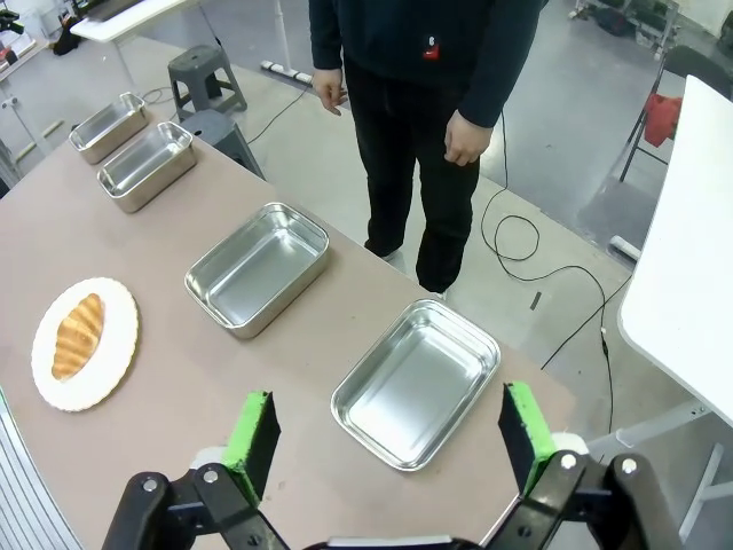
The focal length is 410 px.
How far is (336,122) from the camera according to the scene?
2153 mm

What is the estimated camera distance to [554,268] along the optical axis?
62.57 inches

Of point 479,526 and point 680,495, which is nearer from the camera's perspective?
point 479,526

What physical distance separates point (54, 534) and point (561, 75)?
321.4 centimetres

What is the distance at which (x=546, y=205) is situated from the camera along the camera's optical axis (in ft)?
5.80

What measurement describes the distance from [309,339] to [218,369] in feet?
0.42

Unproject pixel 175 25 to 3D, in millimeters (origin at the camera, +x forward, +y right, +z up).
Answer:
(3067, -1806, 2427)

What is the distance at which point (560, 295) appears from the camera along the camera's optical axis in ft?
5.02

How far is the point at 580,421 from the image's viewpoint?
126.7 cm

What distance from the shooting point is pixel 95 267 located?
1.999 ft

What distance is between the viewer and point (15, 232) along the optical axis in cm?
67.3

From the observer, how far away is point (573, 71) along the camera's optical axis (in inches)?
94.76

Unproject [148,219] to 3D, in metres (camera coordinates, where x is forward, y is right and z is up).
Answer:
(0.655, -0.387, 0.113)

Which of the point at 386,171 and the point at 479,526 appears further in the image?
the point at 386,171

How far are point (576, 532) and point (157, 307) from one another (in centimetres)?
140.8

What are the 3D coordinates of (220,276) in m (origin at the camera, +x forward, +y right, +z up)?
(0.566, -0.210, 0.009)

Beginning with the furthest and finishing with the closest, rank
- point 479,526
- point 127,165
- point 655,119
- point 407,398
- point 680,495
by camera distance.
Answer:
point 655,119 → point 680,495 → point 127,165 → point 407,398 → point 479,526

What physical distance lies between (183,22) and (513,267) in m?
3.67

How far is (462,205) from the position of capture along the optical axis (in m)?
1.10

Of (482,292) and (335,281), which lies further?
(482,292)

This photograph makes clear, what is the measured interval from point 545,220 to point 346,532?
1.65 m

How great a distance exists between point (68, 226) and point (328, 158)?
1491 mm

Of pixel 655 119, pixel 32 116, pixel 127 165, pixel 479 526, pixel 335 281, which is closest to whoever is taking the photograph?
pixel 479 526
